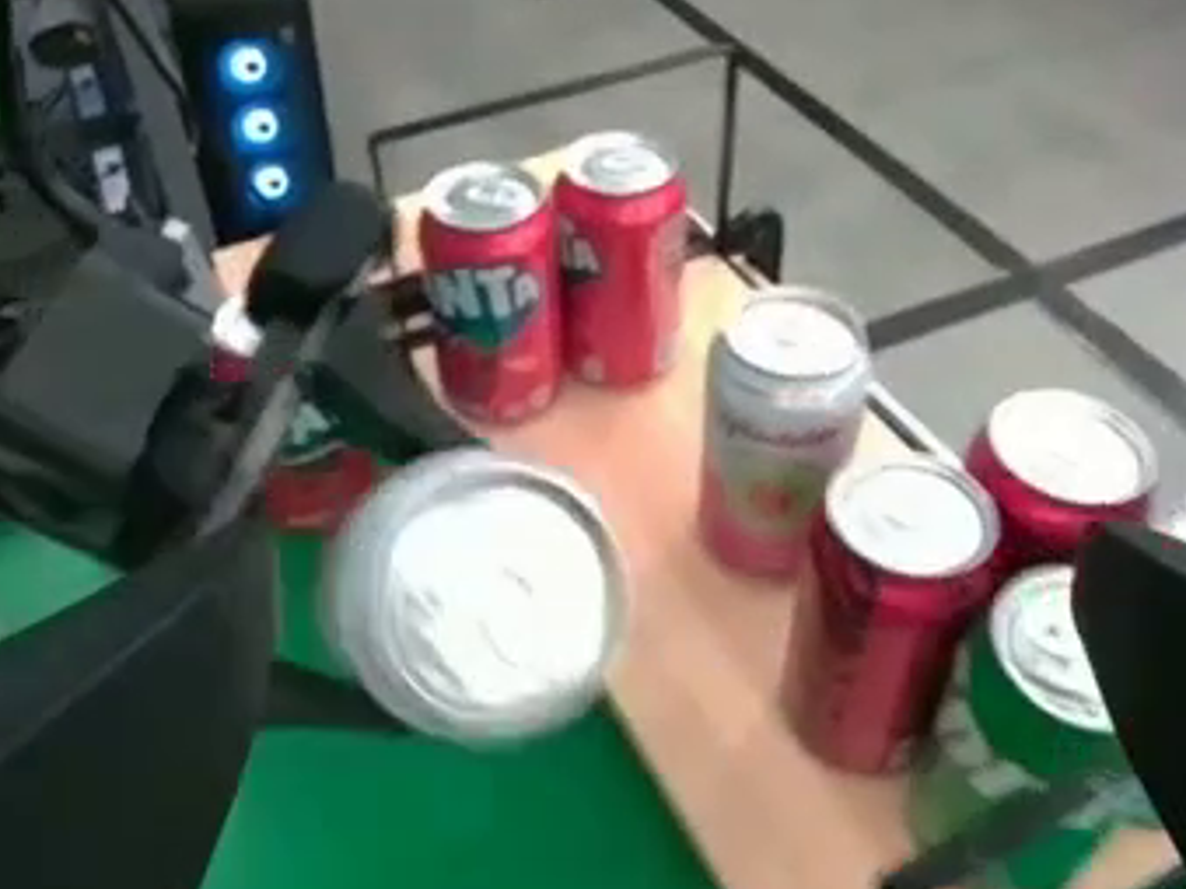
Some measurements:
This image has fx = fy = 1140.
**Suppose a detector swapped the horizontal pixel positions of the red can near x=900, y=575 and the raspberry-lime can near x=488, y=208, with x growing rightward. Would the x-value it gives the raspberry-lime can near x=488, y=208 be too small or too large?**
too large

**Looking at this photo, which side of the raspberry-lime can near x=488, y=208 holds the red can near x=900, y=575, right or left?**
right

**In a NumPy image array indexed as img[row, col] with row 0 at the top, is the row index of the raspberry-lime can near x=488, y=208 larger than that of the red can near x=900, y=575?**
no

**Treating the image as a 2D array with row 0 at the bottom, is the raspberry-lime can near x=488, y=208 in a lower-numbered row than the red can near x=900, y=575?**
no

